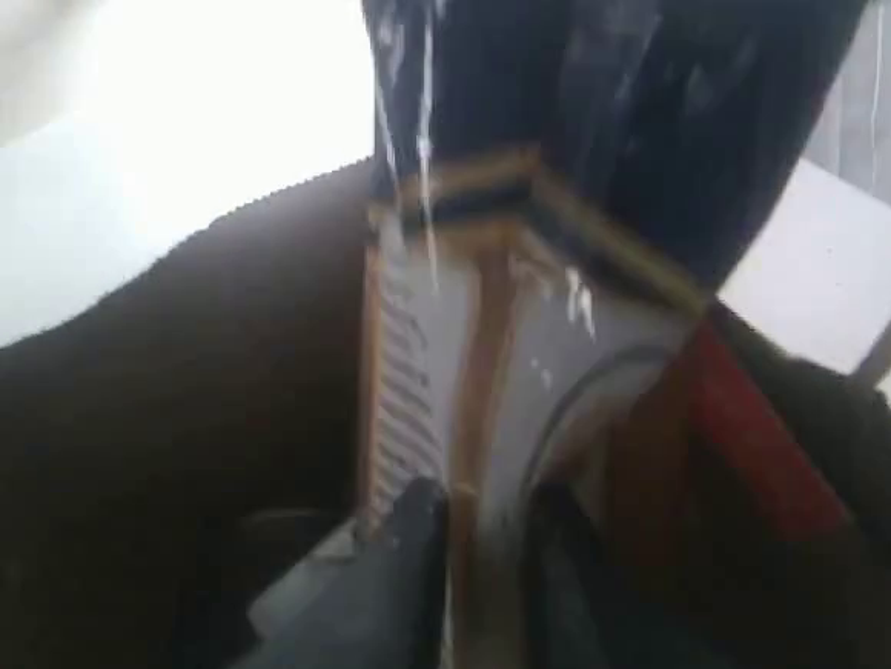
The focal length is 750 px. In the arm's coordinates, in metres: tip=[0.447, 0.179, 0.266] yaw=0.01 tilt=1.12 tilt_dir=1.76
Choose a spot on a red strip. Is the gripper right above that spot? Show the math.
Red strip: pixel (761, 439)
Going straight down, the gripper lands at: (486, 538)
Offset right in the picture ~ 0.045 m
Offset up in the picture ~ 0.018 m
Picture right, in the arm's axes = (cos(yaw), sin(yaw)) = (cos(0.01), sin(0.01)) = (1.000, 0.010)
Picture up, in the arm's axes = (-sin(yaw), cos(yaw)) = (-0.010, 1.000)
Move = offset right * picture right + offset up * picture up = 0.045 * (1.000, 0.010) + 0.018 * (-0.010, 1.000) = (0.045, 0.018) m
Target = tip + move = (0.447, 0.179) + (0.045, 0.018) = (0.492, 0.197) m
Distance to move = sqrt(0.045**2 + 0.018**2) = 0.048 m
Lined up (within 0.02 m)? 0.048 >= 0.02, so no
